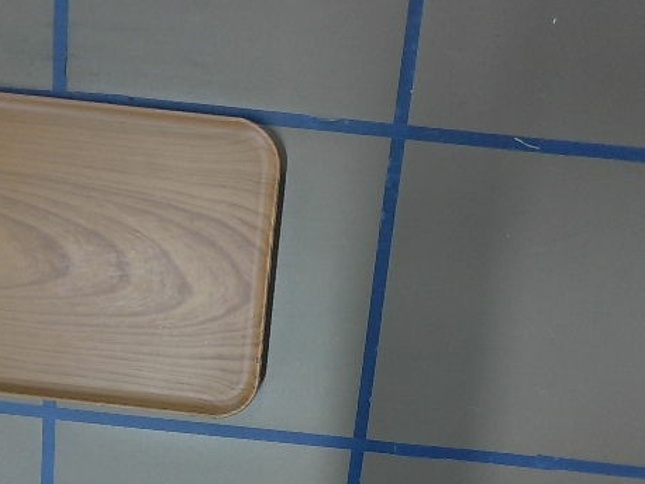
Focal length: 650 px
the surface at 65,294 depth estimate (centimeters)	48
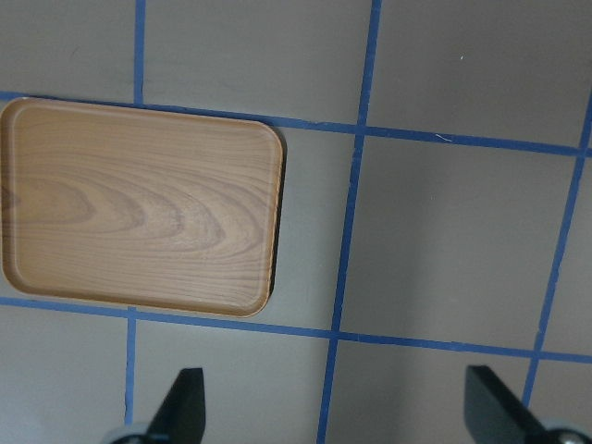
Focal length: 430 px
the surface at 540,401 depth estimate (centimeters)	52
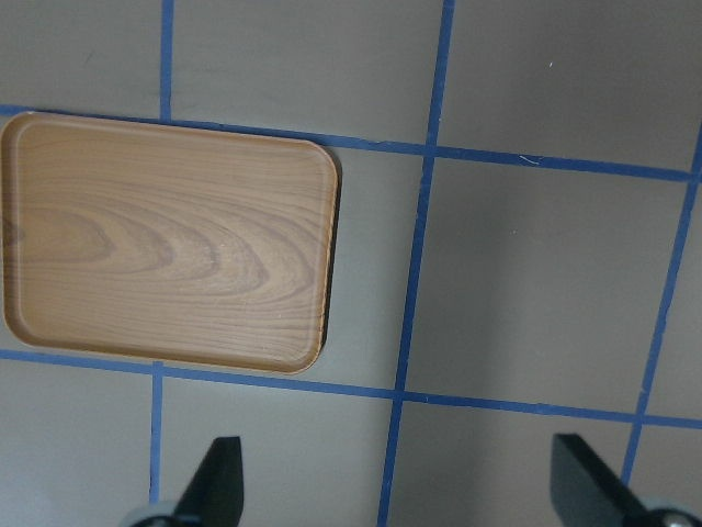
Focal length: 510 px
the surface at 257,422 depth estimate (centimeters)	52
